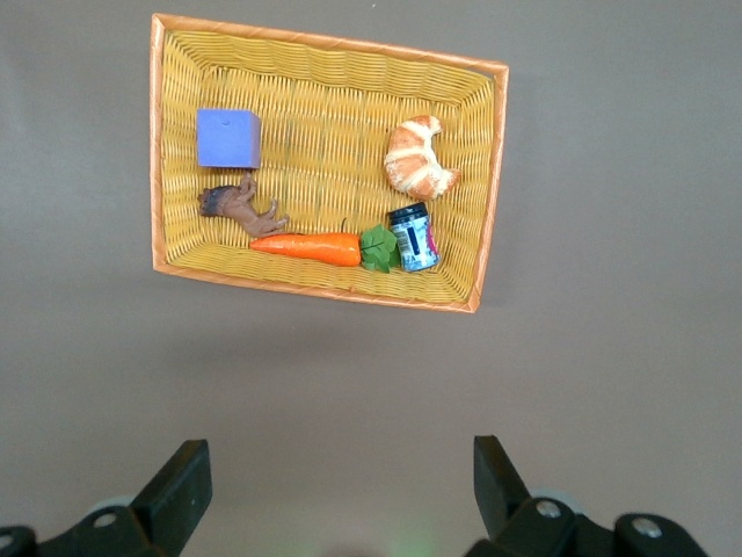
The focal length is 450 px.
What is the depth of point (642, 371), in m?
0.617
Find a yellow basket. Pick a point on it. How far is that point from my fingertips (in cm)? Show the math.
Where the fingertips would meet: at (344, 443), depth ~ 16.4 cm
Yellow basket: at (328, 98), depth ~ 55.1 cm
Ahead = object depth - fingertip depth = 55.1 - 16.4 = 38.7 cm
Right of the fingertips ~ -4.5 cm
Down from the fingertips ~ -28.4 cm
Straight-line distance = sqrt(ahead**2 + right**2 + down**2) = sqrt(38.7**2 + (-4.5)**2 + (-28.4)**2) = 48.2 cm
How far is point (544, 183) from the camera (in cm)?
57.1
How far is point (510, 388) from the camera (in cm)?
61.9
